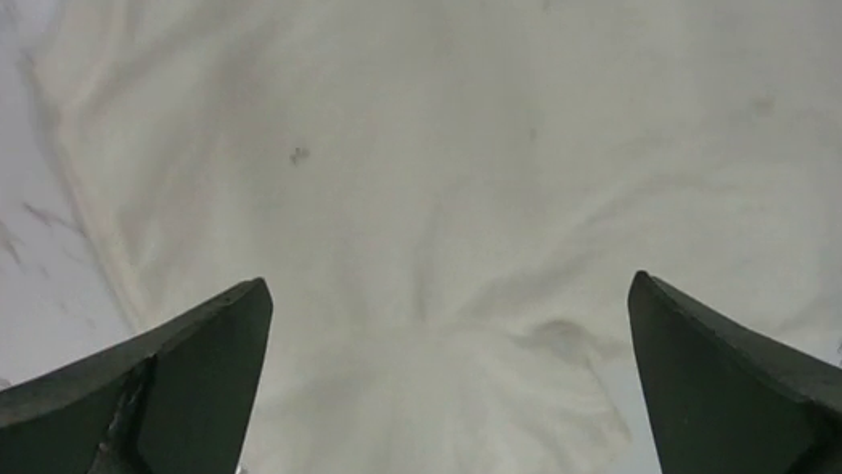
[request] Along the direction of approach, how far does the cloth at (434, 79) lie ahead of the tips?
A: 35.8 centimetres B: 21.3 centimetres
[reply] B
[request] Please report the left/right offset of the cloth at (434, 79) from the gripper. Give it in cm.
[reply] left: 0.8 centimetres
